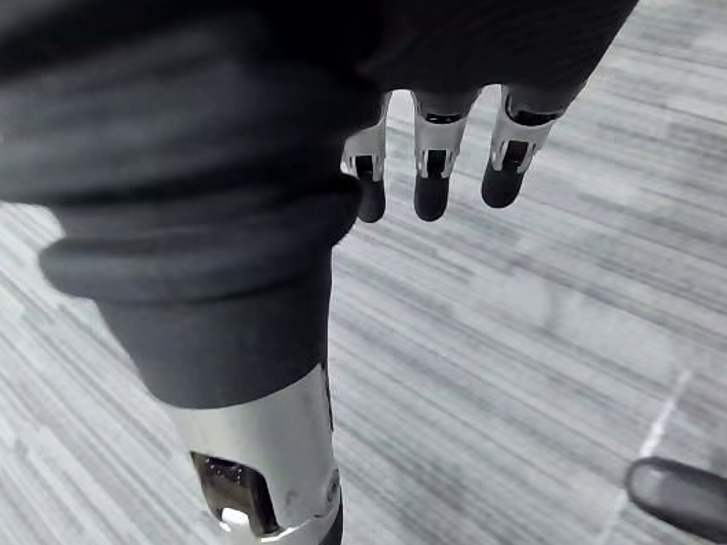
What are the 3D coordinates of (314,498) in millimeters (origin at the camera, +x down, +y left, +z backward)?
(39, 8, -69)

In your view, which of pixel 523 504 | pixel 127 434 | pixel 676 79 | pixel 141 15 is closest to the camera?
pixel 141 15

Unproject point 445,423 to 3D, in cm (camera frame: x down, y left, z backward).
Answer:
(20.2, -10.9, -53.8)

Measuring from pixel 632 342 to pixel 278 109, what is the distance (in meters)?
0.567

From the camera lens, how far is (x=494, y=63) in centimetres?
6.9

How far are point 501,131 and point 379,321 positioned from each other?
1.686 feet

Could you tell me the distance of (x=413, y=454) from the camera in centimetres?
54.0

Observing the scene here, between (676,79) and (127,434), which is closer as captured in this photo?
(676,79)

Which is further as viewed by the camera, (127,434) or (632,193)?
(127,434)

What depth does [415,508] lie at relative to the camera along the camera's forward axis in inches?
20.35

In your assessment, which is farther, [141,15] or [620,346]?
[620,346]

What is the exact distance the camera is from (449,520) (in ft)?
1.632

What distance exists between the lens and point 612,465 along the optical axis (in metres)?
0.455

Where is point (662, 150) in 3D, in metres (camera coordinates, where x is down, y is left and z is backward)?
(-0.160, -0.395, -0.549)

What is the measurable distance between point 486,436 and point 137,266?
53.9 cm

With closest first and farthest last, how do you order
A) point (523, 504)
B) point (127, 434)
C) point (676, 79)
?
point (523, 504) → point (676, 79) → point (127, 434)

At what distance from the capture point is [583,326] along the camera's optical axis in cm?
51.6

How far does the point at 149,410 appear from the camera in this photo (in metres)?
0.732

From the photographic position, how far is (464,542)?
0.484 metres

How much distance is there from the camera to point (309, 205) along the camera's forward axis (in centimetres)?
5.2

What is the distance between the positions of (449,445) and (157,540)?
0.497m

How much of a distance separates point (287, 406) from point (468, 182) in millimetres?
623
